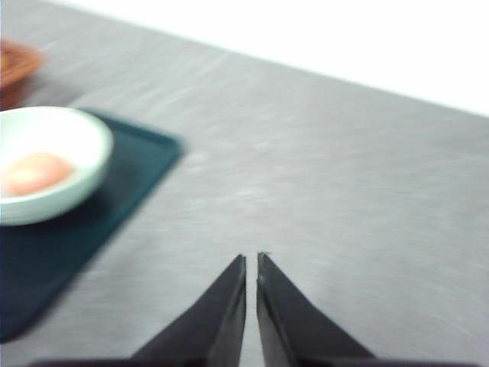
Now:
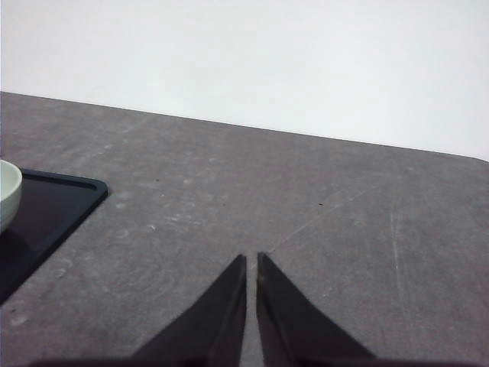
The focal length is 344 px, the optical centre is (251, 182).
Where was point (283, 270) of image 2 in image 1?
[350, 273]
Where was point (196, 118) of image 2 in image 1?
[277, 59]
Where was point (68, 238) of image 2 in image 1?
[145, 202]
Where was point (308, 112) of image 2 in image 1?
[407, 67]
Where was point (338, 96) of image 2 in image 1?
[449, 53]
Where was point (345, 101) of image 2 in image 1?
[457, 60]
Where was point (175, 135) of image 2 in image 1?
[253, 81]
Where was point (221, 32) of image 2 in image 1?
out of view
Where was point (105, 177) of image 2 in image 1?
[182, 129]
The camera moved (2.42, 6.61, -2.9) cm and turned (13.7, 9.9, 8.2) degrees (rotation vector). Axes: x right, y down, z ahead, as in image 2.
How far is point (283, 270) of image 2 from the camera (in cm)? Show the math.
In image 1: (350, 273)
Lens distortion: small
With the camera's turn undone = (350, 273) rotated by (-13.7, -9.9, -8.2) degrees = (313, 351)
Parallax in y = 351 - 270 = 81 px
Pixels from centre = 351 - 182 = 169 px
Depth = (focal length · move down - pixels from centre · move ahead) / parallax = (344 · 6.61 - 169 · (-2.9)) / 81 = (2273.84 - (-490.1)) / 81 = 2763.94 / 81 = 34.1 cm
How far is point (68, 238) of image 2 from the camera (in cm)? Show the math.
In image 1: (145, 202)
Lens distortion: small
With the camera's turn undone = (145, 202) rotated by (-13.7, -9.9, -8.2) degrees = (79, 314)
Parallax in y = 314 - 238 = 76 px
Pixels from centre = 314 - 182 = 132 px
Depth = (focal length · move down - pixels from centre · move ahead) / parallax = (344 · 6.61 - 132 · (-2.9)) / 76 = (2273.84 - (-382.8)) / 76 = 2656.64 / 76 = 35.0 cm
